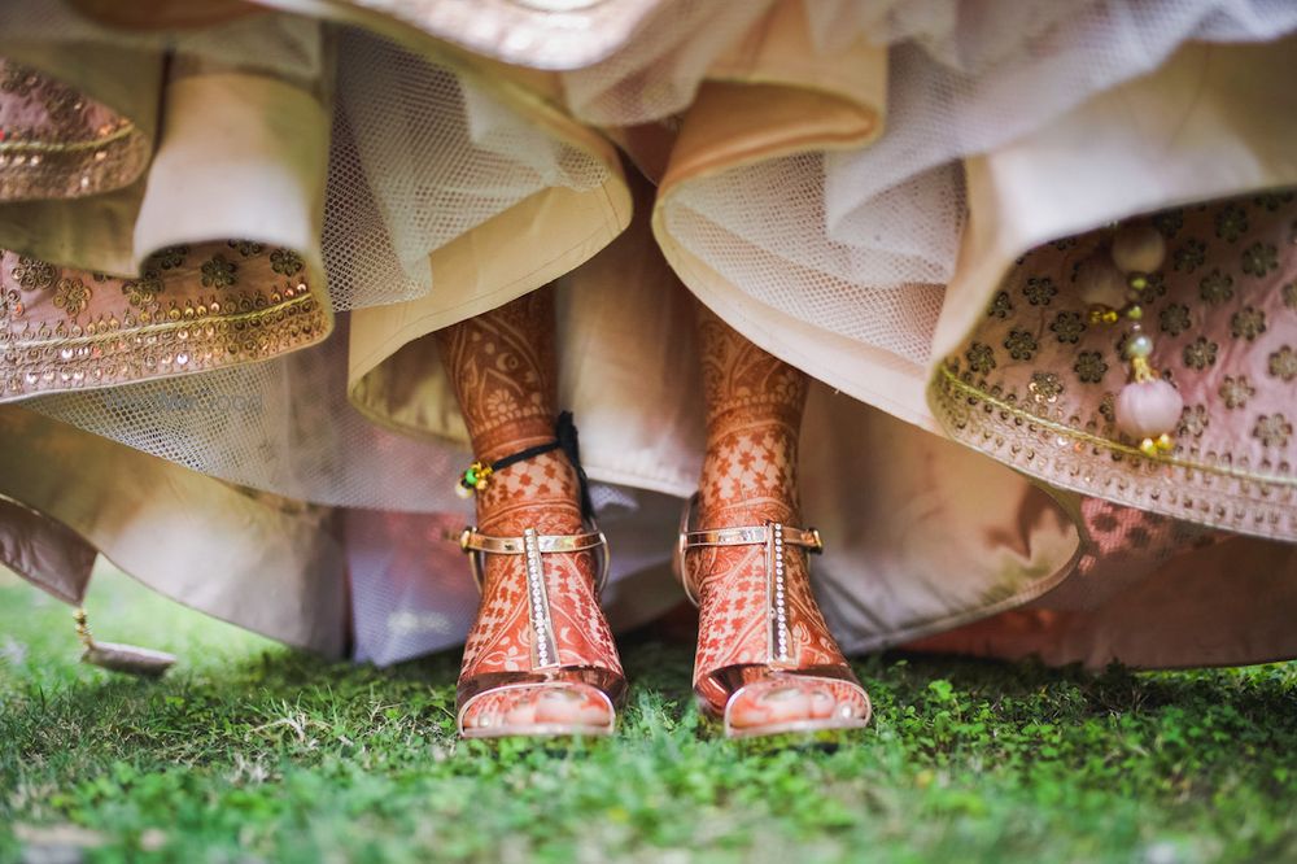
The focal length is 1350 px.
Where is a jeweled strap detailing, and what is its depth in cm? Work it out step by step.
Pixel: (536, 575)
Edges: (512, 537), (559, 664)
Size in pixels = sqrt((559 - 512)**2 + (664 - 537)**2) = 135 px
Physical size ~ 8.1 cm
Depth = focal length * physical size / size in pixels = 1350 * 8.1 / 135 = 81.0 cm
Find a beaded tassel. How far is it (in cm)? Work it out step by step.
Pixel: (1118, 302)
Edges: (1118, 230), (1154, 453)
Size in pixels = sqrt((1154 - 1118)**2 + (453 - 230)**2) = 226 px
Physical size ~ 12.3 cm
Depth = focal length * physical size / size in pixels = 1350 * 12.3 / 226 = 73.5 cm
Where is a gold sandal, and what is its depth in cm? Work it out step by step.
Pixel: (785, 649)
Edges: (694, 498), (806, 732)
Size in pixels = sqrt((806 - 694)**2 + (732 - 498)**2) = 259 px
Physical size ~ 14.9 cm
Depth = focal length * physical size / size in pixels = 1350 * 14.9 / 259 = 77.7 cm
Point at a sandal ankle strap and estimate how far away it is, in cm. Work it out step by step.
Pixel: (541, 546)
Edges: (459, 545), (607, 550)
Size in pixels = sqrt((607 - 459)**2 + (550 - 545)**2) = 148 px
Physical size ~ 9.1 cm
Depth = focal length * physical size / size in pixels = 1350 * 9.1 / 148 = 83.0 cm
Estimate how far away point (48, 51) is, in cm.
63.1
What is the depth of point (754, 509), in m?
0.827
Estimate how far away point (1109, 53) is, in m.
0.629
